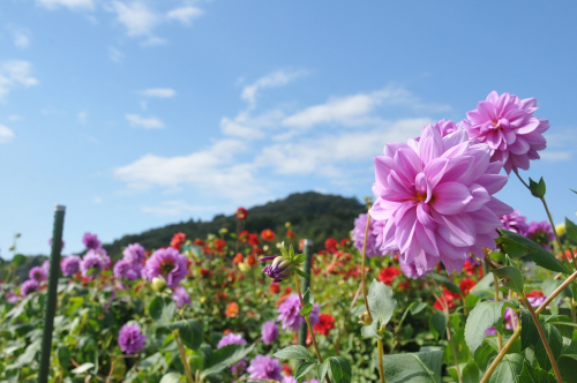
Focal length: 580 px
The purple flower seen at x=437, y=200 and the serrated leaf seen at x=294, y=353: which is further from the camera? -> the serrated leaf
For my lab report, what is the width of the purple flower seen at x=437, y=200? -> 15.1cm
